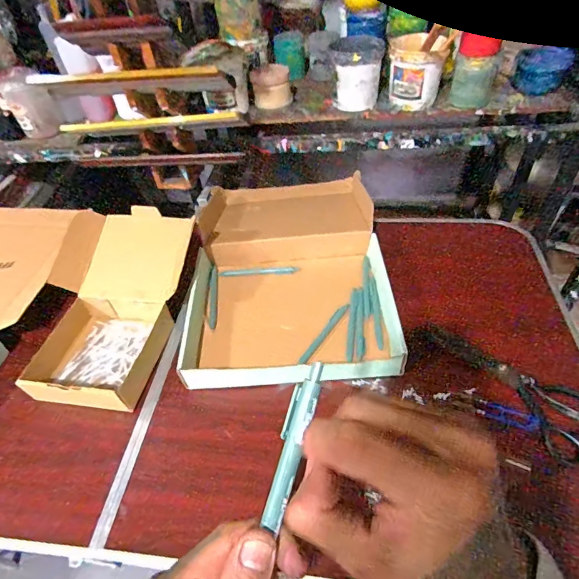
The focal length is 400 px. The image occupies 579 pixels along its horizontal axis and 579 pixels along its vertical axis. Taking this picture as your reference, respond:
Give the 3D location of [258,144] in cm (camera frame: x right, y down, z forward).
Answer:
(-6.8, -32.0, 87.1)

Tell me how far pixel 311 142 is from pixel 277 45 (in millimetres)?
327

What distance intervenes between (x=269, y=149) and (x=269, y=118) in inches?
4.65

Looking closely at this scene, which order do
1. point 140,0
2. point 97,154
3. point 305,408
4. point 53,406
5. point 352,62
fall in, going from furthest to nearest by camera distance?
point 97,154 → point 352,62 → point 140,0 → point 53,406 → point 305,408

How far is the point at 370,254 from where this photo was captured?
685 millimetres

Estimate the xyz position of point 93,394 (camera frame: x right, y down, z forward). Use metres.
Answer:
(-0.257, 0.137, 0.518)

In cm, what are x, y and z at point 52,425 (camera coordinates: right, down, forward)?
(-32.0, 18.3, 53.4)

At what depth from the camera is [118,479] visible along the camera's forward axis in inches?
18.93

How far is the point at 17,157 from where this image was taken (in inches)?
37.36

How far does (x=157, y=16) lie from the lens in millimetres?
632

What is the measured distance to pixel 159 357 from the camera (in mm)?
567

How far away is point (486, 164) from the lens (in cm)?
84.8

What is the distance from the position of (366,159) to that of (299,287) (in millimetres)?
361

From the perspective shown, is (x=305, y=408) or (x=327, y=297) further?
(x=327, y=297)

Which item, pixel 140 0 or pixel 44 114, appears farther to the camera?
pixel 44 114

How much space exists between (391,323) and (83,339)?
477 millimetres

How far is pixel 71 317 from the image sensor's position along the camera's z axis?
604mm

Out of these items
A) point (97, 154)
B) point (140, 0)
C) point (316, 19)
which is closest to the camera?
point (140, 0)

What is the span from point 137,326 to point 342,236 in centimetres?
37.7

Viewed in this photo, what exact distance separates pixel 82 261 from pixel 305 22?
2.838 feet

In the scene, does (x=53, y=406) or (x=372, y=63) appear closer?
(x=53, y=406)

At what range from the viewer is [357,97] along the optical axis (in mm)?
867

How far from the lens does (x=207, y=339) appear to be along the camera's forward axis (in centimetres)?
60.6
